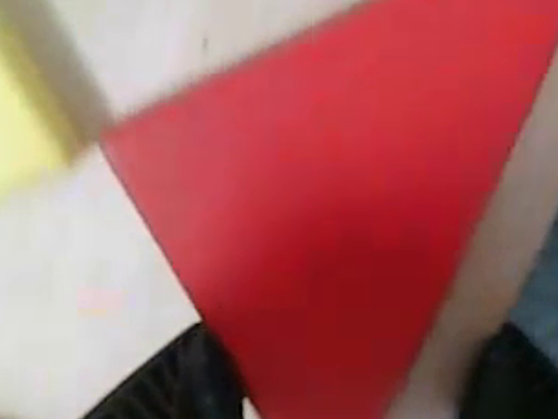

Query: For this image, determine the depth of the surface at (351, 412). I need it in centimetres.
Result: 12 centimeters
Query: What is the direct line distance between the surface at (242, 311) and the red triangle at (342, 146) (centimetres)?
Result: 3 centimeters
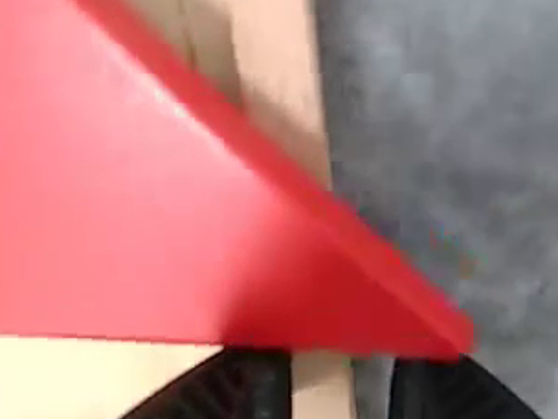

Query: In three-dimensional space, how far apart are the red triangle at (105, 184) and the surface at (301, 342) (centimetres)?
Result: 3 centimeters
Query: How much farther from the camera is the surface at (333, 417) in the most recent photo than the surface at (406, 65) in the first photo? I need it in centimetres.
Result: 2 centimeters
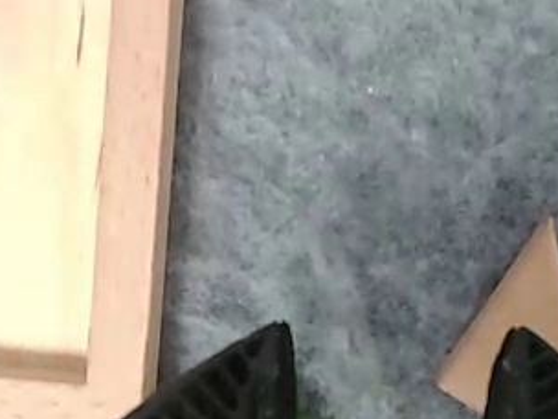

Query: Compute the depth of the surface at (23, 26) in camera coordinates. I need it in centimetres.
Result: 15 centimeters
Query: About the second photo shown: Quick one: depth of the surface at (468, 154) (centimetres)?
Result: 11 centimeters
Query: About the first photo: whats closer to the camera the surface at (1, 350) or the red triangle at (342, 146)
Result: the red triangle at (342, 146)
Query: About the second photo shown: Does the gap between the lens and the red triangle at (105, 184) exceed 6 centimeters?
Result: yes
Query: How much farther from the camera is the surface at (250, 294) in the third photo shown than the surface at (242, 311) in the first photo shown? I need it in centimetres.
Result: 3 centimeters
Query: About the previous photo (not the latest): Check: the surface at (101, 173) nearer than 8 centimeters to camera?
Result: no
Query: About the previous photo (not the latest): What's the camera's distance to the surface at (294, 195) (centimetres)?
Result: 10 centimeters
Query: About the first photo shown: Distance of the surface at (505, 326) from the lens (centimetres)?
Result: 12 centimeters
